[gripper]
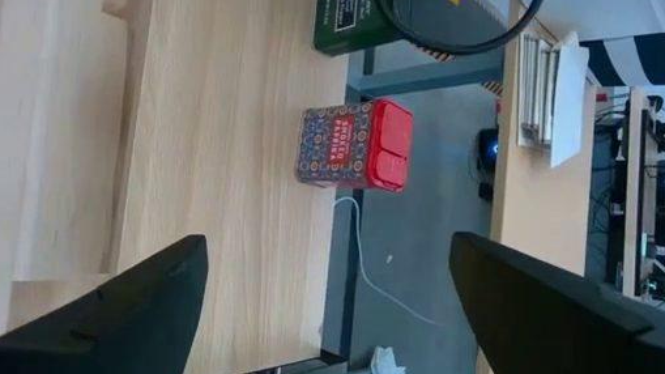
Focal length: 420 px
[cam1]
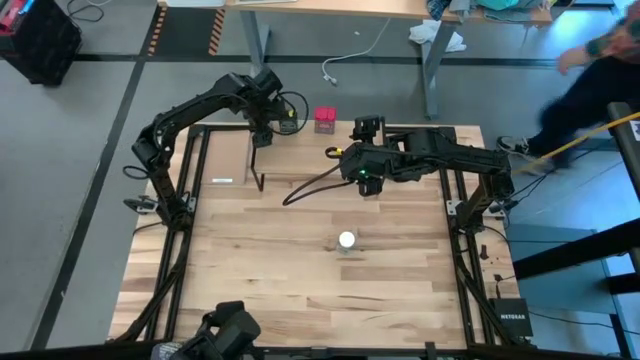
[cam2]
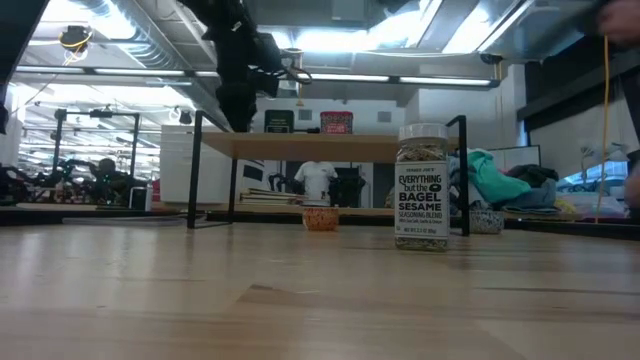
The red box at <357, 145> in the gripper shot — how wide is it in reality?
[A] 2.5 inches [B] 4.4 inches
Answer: [A] 2.5 inches
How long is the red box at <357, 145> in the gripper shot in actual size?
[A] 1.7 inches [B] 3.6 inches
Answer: [B] 3.6 inches
